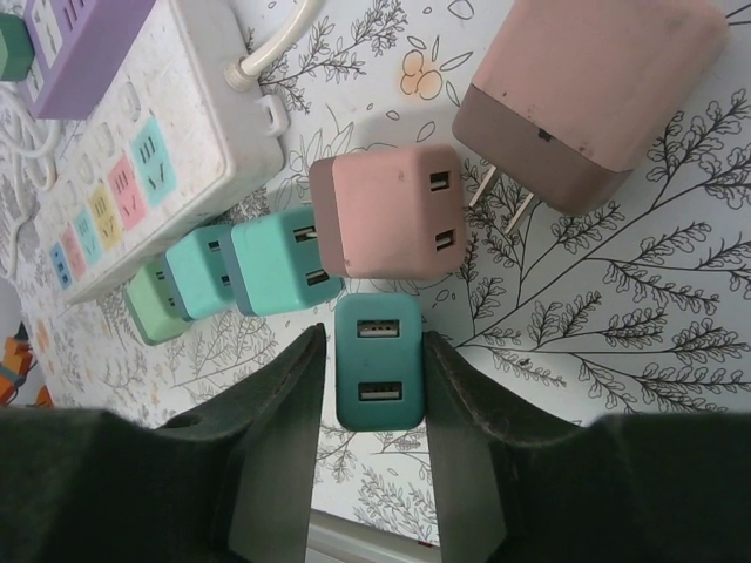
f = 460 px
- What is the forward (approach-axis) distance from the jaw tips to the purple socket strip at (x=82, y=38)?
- 0.169 meters
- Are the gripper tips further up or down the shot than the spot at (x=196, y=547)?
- up
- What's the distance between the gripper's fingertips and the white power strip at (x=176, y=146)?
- 0.126 meters
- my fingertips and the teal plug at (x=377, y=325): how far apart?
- 0.014 meters
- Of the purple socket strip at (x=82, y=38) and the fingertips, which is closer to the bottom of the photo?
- the fingertips
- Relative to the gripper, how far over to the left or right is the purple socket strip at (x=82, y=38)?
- left by 0.154 meters
